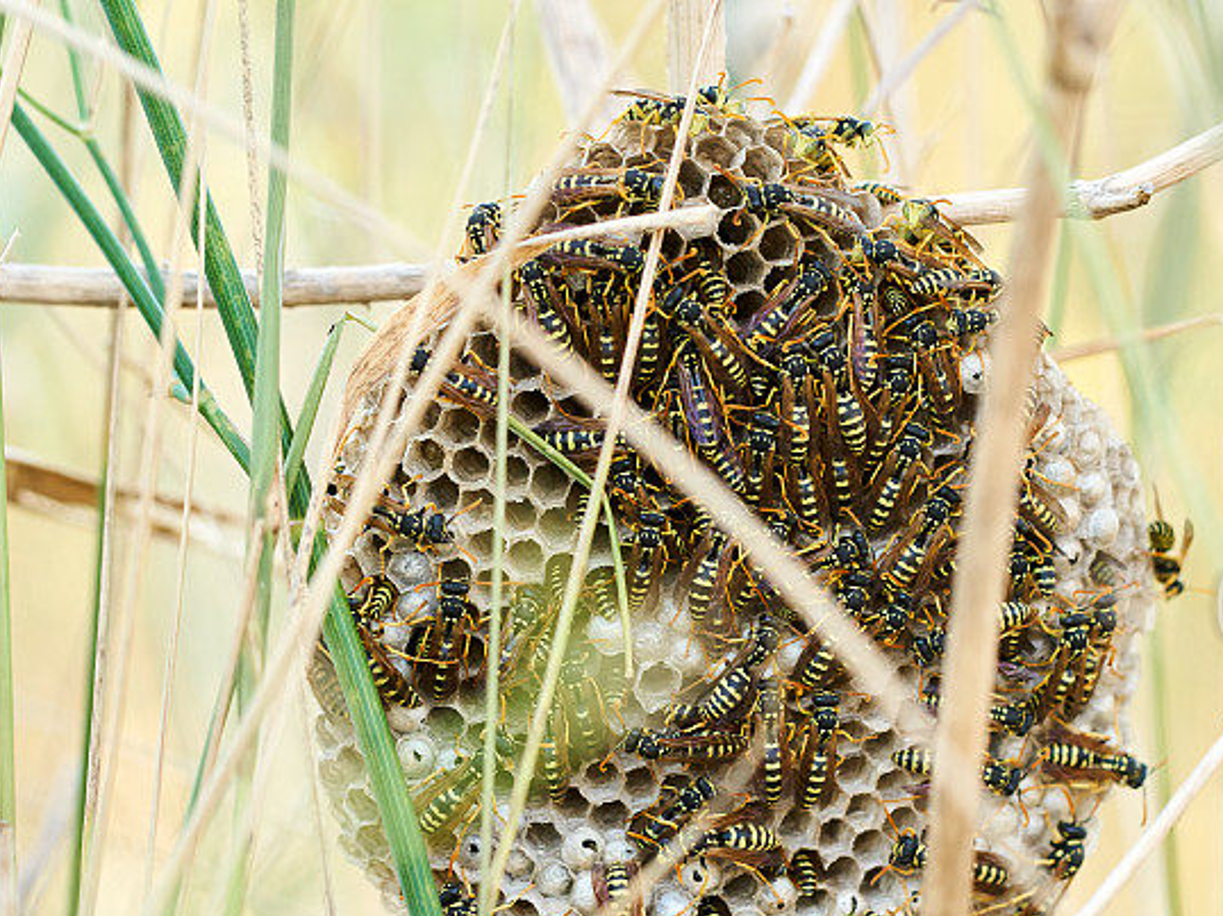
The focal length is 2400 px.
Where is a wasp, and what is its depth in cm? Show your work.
Location: (771, 746)
Edge pixels: (769, 653), (776, 812)
Size in the image = sqrt((776 - 769)^2 + (812 - 653)^2) = 159 px
Actual size ≈ 1.6 cm
Depth = focal length * actual size / size in the image = 2400 * 1.6 / 159 = 24.2 cm
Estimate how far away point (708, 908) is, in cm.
24.5
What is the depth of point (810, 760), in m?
0.24
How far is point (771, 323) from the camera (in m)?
0.24
